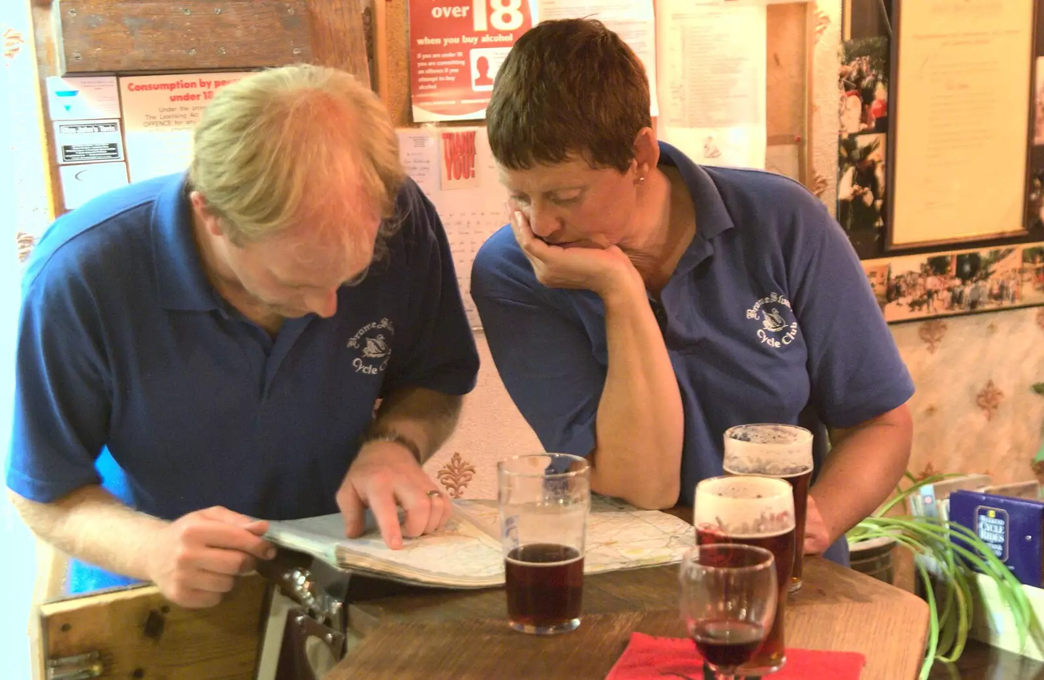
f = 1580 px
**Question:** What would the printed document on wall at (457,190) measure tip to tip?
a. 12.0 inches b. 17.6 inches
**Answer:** a

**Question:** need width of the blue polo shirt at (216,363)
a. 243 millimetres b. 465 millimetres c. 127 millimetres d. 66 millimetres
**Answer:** b

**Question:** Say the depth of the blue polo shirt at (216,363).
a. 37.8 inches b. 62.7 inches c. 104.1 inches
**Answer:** b

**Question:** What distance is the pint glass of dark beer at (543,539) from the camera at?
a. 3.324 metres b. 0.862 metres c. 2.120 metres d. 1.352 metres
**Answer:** d

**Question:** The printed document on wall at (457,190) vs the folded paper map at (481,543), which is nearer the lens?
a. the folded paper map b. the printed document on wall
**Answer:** a

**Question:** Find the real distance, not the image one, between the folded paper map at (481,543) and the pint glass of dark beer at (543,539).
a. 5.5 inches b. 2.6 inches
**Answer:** a

